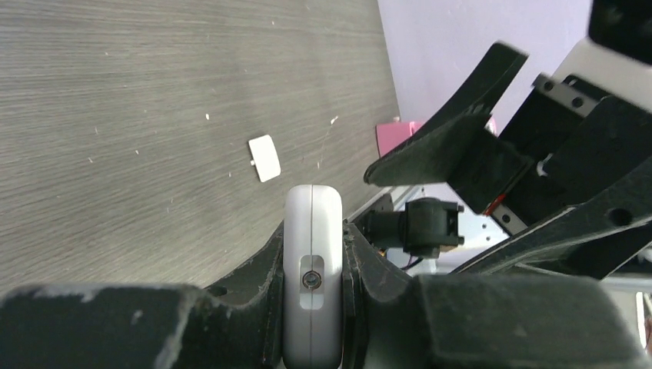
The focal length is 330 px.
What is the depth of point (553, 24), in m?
0.592
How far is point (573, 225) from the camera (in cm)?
14.6
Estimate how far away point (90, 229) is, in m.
0.238
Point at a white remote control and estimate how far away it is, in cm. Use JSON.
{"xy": [313, 201], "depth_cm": 9.3}
